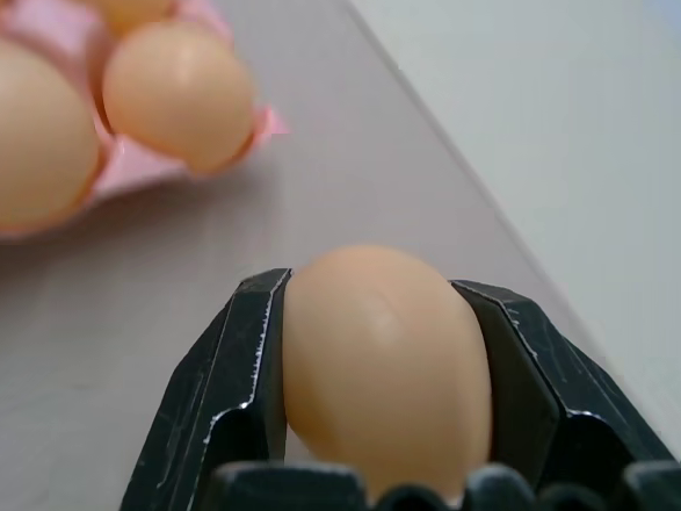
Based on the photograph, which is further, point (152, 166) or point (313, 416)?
point (152, 166)

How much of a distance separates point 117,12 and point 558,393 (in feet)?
0.47

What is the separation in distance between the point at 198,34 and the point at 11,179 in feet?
0.20

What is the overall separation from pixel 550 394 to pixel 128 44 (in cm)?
12.9

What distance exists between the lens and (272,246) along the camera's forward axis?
149 millimetres

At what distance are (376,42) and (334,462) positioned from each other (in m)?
0.24

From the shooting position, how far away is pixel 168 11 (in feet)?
0.45

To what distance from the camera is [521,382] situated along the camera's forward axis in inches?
2.58

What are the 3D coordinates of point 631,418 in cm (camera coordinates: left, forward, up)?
(-3.9, 6.0, -2.2)

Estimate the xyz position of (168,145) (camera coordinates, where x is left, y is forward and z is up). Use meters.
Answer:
(0.045, 0.120, 0.029)

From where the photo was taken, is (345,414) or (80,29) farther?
(80,29)

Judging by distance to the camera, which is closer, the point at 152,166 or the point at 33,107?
the point at 33,107

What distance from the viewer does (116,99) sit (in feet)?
0.39

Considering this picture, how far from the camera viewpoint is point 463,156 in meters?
0.24

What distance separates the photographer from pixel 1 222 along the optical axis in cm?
9.7

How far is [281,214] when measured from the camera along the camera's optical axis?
0.519 feet

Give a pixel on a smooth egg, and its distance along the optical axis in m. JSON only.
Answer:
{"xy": [383, 357], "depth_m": 0.072}

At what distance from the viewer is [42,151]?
9.6 centimetres
